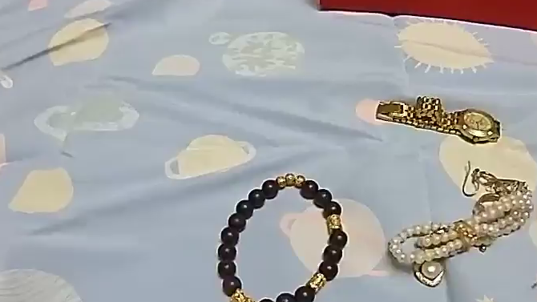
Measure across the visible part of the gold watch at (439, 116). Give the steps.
Real span ≈ 6.9 cm
Edges: (380, 101), (500, 132)
Span in the image = sqrt((500 - 380)^2 + (132 - 101)^2) = 124 px
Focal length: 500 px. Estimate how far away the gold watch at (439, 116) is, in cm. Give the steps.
Depth = focal length * real span / span in the image = 500 * 6.9 / 124 = 27.8 cm
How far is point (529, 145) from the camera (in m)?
0.258
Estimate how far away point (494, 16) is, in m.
0.328
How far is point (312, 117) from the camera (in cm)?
26.6
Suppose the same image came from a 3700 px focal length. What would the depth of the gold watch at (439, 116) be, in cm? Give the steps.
Depth = focal length * real span / span in the image = 3700 * 6.9 / 124 = 205.9 cm
